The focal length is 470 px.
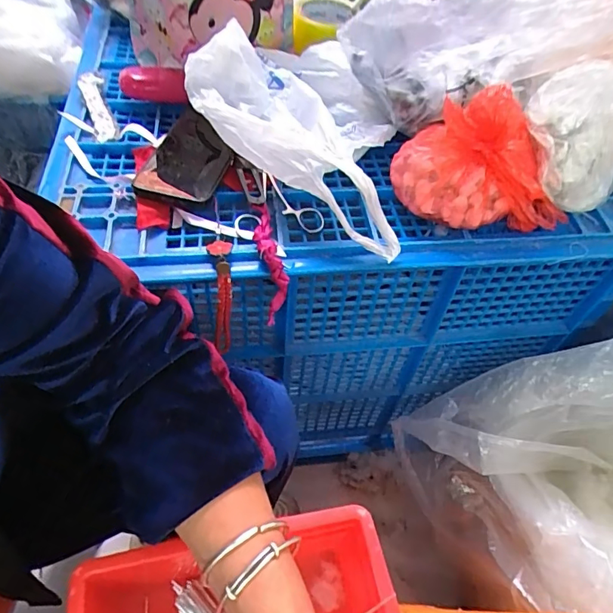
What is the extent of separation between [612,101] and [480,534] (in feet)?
1.516

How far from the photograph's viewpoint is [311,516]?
16.04 inches

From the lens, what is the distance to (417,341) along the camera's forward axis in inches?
22.54

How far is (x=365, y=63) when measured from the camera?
48.8 cm

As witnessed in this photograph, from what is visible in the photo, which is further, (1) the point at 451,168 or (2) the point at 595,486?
(2) the point at 595,486

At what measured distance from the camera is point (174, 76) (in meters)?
0.543

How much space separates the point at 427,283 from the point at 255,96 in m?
0.265

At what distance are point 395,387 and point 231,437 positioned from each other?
389 mm

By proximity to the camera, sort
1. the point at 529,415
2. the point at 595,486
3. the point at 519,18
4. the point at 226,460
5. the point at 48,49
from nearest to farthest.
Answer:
1. the point at 226,460
2. the point at 519,18
3. the point at 529,415
4. the point at 595,486
5. the point at 48,49

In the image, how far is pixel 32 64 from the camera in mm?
781

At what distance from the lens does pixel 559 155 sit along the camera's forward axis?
0.451 m

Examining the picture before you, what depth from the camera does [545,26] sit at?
442 millimetres

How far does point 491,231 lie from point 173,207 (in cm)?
31.9

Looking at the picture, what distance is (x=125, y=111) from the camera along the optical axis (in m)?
0.575

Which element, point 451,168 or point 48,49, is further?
point 48,49

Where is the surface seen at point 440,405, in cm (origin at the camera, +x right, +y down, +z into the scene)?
(16.4, 12.1, 57.7)

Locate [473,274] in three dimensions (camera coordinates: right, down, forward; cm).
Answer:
(17.4, -3.4, 49.1)

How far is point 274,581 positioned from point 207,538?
0.050 meters

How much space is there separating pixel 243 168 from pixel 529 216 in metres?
0.296

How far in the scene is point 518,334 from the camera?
0.600 m

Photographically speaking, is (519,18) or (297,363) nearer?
(519,18)

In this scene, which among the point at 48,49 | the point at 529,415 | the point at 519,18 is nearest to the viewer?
the point at 519,18

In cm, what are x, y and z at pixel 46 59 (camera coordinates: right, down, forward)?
(-43.0, -40.8, 77.7)
